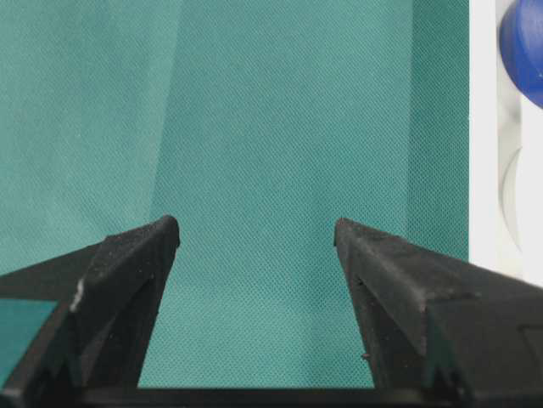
<question>Find the depth of the spot at pixel (x=499, y=82). [mm]</question>
<answer>It's about 262 mm away.</answer>
<question>Please estimate how far the spot at pixel (x=422, y=171) lies from the spot at pixel (x=477, y=198). [mm]</question>
<answer>Close to 46 mm.</answer>
<question>From this vantage point, how far off is the spot at pixel (x=75, y=325)? [mm]</question>
<answer>Looks like 88 mm.</answer>
<question>Depth of the spot at pixel (x=422, y=171) from the viewer? [mm]</question>
<answer>About 254 mm.</answer>
<question>Quick one: depth of the spot at pixel (x=477, y=198)? [mm]</question>
<answer>The spot at pixel (x=477, y=198) sits about 211 mm away.</answer>
